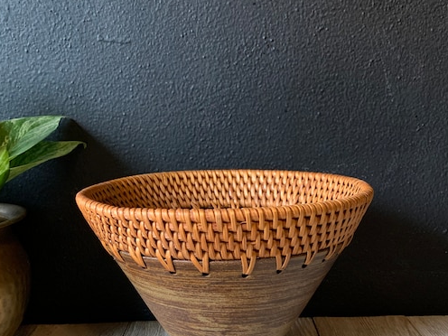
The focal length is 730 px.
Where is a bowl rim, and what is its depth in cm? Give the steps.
Position in the image: (225, 210)
Edges: (76, 199), (371, 196)
Apparent size = √((371 - 76)² + (199 - 196)²) = 295 px
True size ≈ 20.2 cm
Depth = focal length · true size / apparent size = 730 · 20.2 / 295 = 50.0 cm
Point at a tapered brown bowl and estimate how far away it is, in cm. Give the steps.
Position in the image: (225, 256)
Edges: (114, 256), (350, 240)
Apparent size = √((350 - 114)² + (256 - 240)²) = 237 px
True size ≈ 17.2 cm
Depth = focal length · true size / apparent size = 730 · 17.2 / 237 = 53.0 cm
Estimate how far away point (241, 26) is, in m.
0.634
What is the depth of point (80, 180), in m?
0.676
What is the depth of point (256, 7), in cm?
63.0
